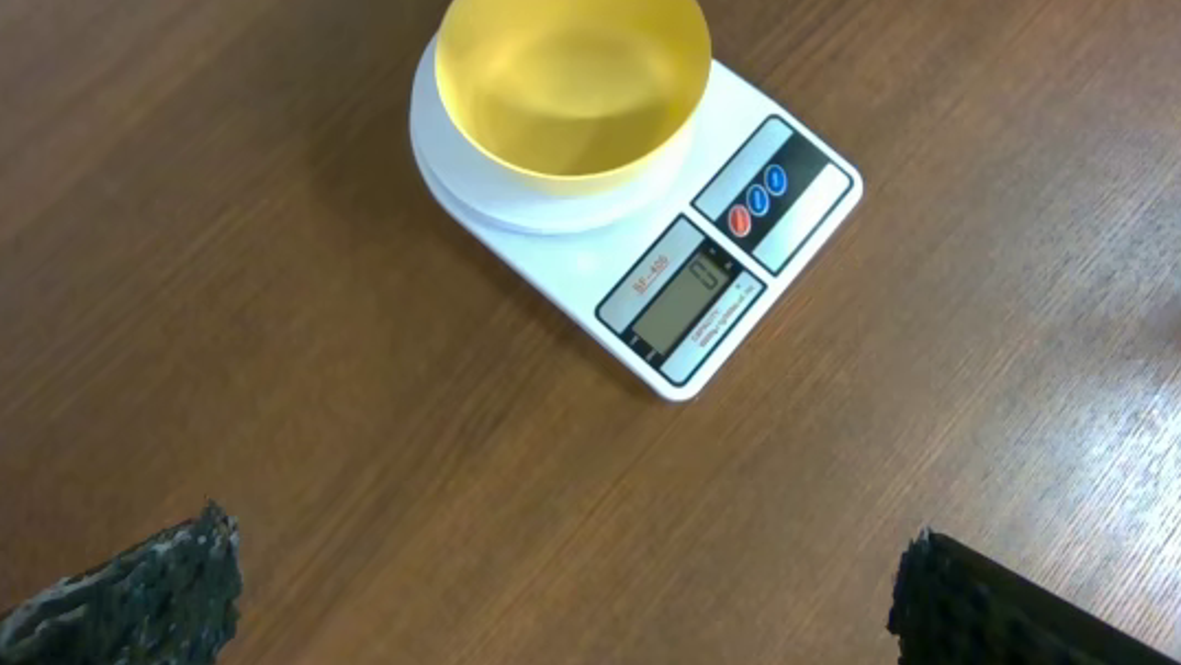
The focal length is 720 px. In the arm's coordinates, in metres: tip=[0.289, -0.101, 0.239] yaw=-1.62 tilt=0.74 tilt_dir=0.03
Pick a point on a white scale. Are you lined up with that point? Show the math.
White scale: pixel (668, 257)
Spot straight below the gripper: (614, 535)
Gap right in the picture ~ 0.027 m
Gap up in the picture ~ 0.129 m
Picture right, in the arm's axes = (cos(yaw), sin(yaw)) = (cos(-1.62), sin(-1.62)) = (-0.049, -0.999)
Picture up, in the arm's axes = (-sin(yaw), cos(yaw)) = (0.999, -0.049)
Move = gap right * picture right + gap up * picture up = 0.027 * (-0.049, -0.999) + 0.129 * (0.999, -0.049) = (0.128, -0.033) m
New position = tip + move = (0.289, -0.101) + (0.128, -0.033) = (0.417, -0.134) m
Length of the move = sqrt(0.128**2 + (-0.033)**2) = 0.132 m
Lined up (within 0.02 m)? 0.132 >= 0.02, so no
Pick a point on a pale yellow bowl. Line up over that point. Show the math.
Pale yellow bowl: pixel (574, 58)
Spot straight below the gripper: (614, 535)
Gap right in the picture ~ -0.018 m
Gap up in the picture ~ 0.227 m
Picture right, in the arm's axes = (cos(yaw), sin(yaw)) = (cos(-1.62), sin(-1.62)) = (-0.049, -0.999)
Picture up, in the arm's axes = (-sin(yaw), cos(yaw)) = (0.999, -0.049)
Move = gap right * picture right + gap up * picture up = -0.018 * (-0.049, -0.999) + 0.227 * (0.999, -0.049) = (0.228, 0.007) m
New position = tip + move = (0.289, -0.101) + (0.228, 0.007) = (0.517, -0.094) m
Length of the move = sqrt(0.228**2 + 0.007**2) = 0.228 m
Lined up before moving (within 0.02 m)? 0.228 >= 0.02, so no
